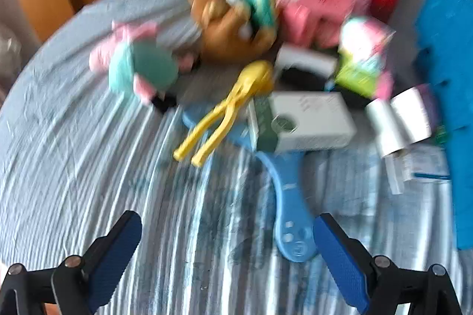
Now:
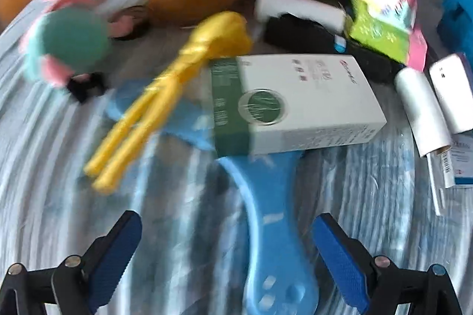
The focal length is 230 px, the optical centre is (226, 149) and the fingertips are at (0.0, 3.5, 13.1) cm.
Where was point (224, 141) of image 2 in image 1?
[263, 142]
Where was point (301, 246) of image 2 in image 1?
[306, 205]
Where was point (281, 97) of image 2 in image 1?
[295, 118]
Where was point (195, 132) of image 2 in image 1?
[242, 138]
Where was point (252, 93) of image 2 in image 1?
[279, 115]
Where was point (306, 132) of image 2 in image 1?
[308, 138]
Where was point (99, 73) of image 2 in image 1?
[171, 93]
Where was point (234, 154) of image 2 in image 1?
[266, 151]
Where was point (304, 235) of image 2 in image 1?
[307, 199]
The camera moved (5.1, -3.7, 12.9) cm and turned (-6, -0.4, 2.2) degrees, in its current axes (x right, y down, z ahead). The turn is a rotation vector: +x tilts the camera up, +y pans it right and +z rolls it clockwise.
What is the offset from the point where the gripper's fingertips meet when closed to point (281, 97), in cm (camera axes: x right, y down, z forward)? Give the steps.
Match in image 1: (295, 118)
Lens distortion: too large to triangulate
Estimated depth: about 16.4 cm
Right of the camera: about 4.1 cm
Down from the camera: about -3.9 cm
Offset = (right, down, depth) - fingertips = (4.1, -3.9, 16.4) - (0.0, 3.5, 13.1) = (4.1, -7.4, 3.3) cm
Would closing now pinch that exact spot? no
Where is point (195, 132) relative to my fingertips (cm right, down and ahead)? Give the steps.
Match in image 1: (242, 138)
Lens distortion: small
With the camera's turn undone = (242, 138) rotated by (6, 0.4, -2.2) degrees = (243, 113)
Parallax in x = 243 - 195 = 48 px
Pixels from centre = 243 - 226 = 17 px
Depth = (focal length * move right - pixels from centre * move ahead) / parallax = (230 * 5.1 - 17 * 12.9) / 48 = (1173 - 219.3) / 48 = 953.7 / 48 = 19.9 cm
Right of the camera = (x - centre x) * depth / focal length = (195 - 226) * 19.9 / 230 = -2.7 cm
Down from the camera = (y - centre y) * depth / focal length = (132 - 149) * 19.9 / 230 = -1.5 cm
Offset = (right, down, depth) - fingertips = (-2.7, -1.5, 19.9) - (0.0, 3.5, 13.1) = (-2.7, -5.0, 6.8) cm
Would closing now pinch that exact spot? no
